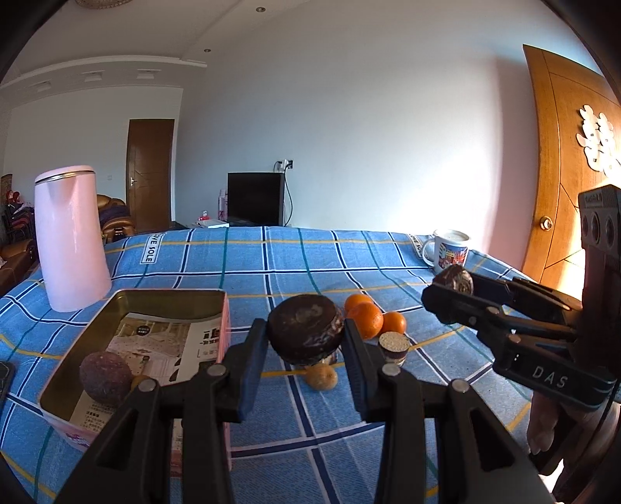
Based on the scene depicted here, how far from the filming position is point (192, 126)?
9.592ft

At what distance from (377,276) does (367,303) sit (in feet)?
0.642

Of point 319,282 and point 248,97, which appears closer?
point 319,282

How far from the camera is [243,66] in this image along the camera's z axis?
74.05 inches

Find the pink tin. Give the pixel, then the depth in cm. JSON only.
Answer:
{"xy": [171, 297], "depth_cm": 25.2}

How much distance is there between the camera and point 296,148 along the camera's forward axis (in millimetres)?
1675

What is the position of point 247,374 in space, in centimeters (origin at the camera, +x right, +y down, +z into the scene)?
(-2.0, 3.9, 7.7)

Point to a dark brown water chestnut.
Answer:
[306, 328]

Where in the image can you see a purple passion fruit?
[105,378]

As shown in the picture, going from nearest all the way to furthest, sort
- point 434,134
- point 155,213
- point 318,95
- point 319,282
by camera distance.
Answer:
1. point 319,282
2. point 434,134
3. point 318,95
4. point 155,213

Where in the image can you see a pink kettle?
(72,239)

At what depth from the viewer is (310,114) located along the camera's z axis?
59.37 inches

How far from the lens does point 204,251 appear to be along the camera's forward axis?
42.7cm

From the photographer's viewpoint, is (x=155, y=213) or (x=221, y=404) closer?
(x=221, y=404)

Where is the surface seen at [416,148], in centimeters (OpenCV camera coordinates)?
(62.4, -64.7, 109.6)

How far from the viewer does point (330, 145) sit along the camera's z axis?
4.842ft

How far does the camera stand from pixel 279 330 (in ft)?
0.348

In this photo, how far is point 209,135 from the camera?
2.578 m

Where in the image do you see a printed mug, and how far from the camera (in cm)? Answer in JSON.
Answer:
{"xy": [448, 250], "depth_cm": 45.8}

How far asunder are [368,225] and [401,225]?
8.63 inches

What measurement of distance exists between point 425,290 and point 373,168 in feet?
4.488
